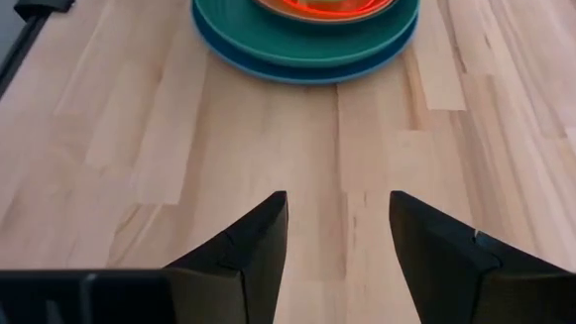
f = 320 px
Give me the side offset to the teal plate at 306,44, measured from the fingertips. Round it.
0.02 m left.
For the next grasp on the blue plate at 294,72, shift left or shift right?
Left.
how far is the blue plate at 294,72 in front of gripper along the direction its pointing
Round it.
0.23 m.
Gripper-frame vertical error to the teal plate at 306,44? Round it.
0.04 m up.
